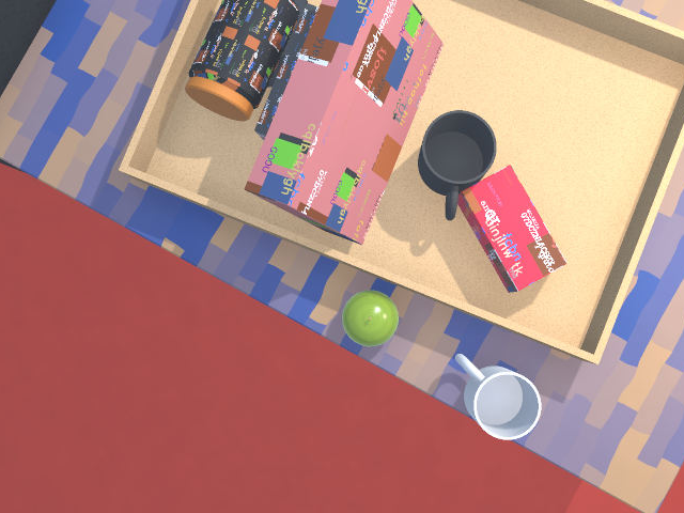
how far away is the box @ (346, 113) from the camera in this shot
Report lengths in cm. Measured from the camera, the box @ (346, 113) is 89.8 cm away.
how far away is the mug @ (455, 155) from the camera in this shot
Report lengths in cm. Measured from the camera, the mug @ (455, 155) is 107.5 cm away.
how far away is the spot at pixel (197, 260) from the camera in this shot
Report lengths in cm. Measured from the camera, the spot at pixel (197, 260) is 108.7 cm away.
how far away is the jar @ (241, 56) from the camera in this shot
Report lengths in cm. Measured from the camera, the jar @ (241, 56) is 99.1 cm away.
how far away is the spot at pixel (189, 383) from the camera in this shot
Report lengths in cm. Measured from the camera, the spot at pixel (189, 383) is 187.4 cm away.
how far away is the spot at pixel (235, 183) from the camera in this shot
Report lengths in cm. Measured from the camera, the spot at pixel (235, 183) is 108.8 cm away.
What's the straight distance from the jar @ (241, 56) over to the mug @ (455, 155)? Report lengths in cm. The direct distance between the jar @ (241, 56) and the mug @ (455, 155) works out to 28.9 cm.
